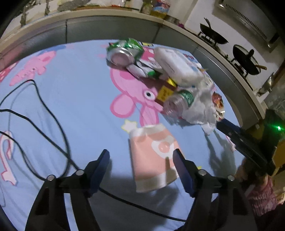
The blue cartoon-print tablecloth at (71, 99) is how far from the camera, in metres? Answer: 0.168
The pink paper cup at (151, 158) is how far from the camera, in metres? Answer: 0.132
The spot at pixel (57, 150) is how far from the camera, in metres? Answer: 0.124
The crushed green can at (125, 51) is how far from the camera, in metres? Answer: 0.203
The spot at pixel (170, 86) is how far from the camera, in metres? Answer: 0.179
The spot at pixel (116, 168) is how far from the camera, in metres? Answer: 0.142
